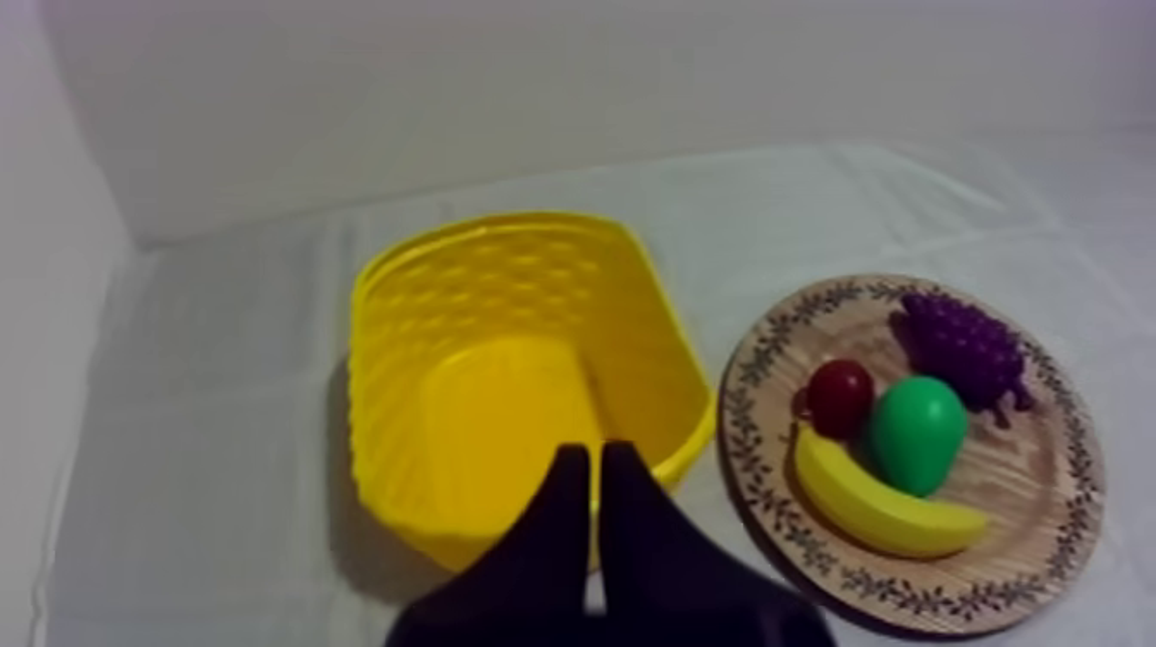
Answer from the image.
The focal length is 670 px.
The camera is 15.2in above the table.
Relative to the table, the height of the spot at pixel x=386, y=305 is 3.0in.
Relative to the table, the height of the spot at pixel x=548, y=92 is 3.4in.
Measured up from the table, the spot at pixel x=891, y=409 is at 1.9in.
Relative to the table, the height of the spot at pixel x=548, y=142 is 1.2in.
